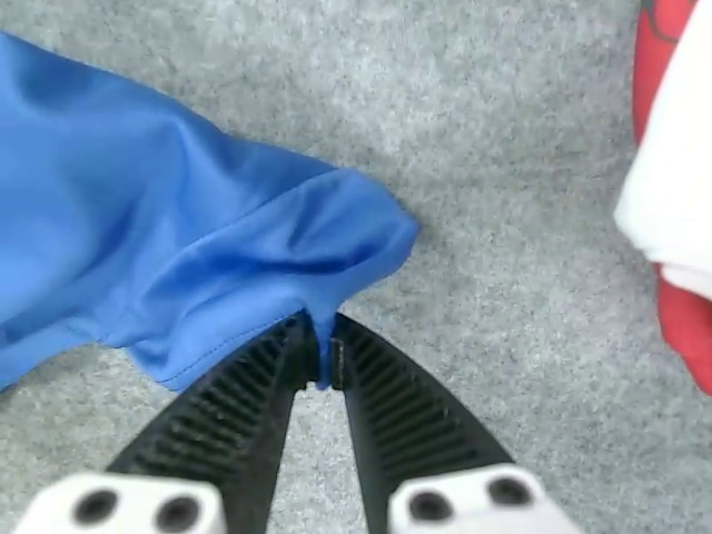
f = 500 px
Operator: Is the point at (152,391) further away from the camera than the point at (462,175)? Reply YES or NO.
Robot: YES
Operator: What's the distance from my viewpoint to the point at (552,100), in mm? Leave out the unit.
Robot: 151
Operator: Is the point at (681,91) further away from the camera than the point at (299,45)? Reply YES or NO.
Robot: NO
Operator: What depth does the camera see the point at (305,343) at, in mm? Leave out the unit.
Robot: 123
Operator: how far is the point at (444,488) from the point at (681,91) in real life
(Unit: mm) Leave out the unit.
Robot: 87
